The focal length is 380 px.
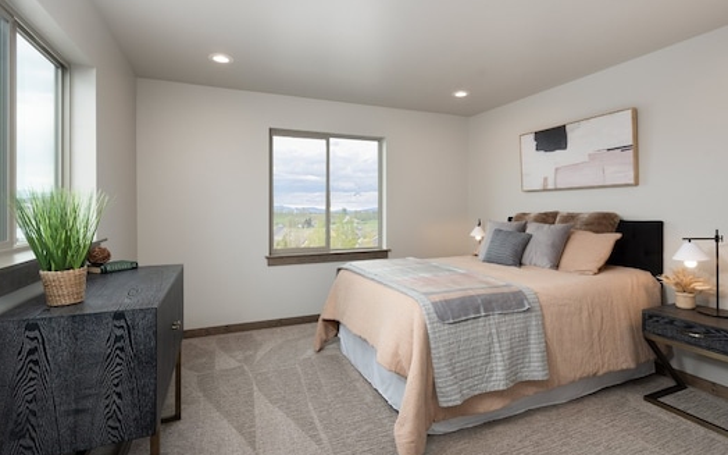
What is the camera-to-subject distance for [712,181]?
2569 millimetres

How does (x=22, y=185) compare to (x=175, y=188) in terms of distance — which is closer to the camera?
(x=22, y=185)

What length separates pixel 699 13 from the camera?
235 centimetres

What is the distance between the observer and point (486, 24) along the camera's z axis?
2571 millimetres

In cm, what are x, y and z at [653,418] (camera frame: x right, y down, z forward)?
(177, 116, 219)

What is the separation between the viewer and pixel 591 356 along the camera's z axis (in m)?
2.36

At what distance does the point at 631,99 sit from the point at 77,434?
405 cm

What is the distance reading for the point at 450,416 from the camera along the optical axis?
206cm

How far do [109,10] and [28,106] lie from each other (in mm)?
933

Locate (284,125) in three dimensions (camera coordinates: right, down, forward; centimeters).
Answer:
(-85, -109, 423)

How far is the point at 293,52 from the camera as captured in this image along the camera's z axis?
3106 millimetres

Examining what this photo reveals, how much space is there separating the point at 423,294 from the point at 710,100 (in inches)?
97.1

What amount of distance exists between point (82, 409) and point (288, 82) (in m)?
3.22

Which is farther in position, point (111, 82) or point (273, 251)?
point (273, 251)

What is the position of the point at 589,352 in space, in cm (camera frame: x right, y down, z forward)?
(146, 81, 236)

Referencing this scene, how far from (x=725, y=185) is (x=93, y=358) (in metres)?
3.65

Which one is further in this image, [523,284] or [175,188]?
[175,188]

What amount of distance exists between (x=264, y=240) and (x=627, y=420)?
11.4ft

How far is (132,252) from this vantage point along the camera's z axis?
3.54 m

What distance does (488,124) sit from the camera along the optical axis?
475 centimetres

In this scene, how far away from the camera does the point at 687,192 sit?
8.92ft

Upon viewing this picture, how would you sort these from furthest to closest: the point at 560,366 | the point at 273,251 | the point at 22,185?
the point at 273,251 > the point at 560,366 > the point at 22,185

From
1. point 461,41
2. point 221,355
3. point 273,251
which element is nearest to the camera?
point 461,41
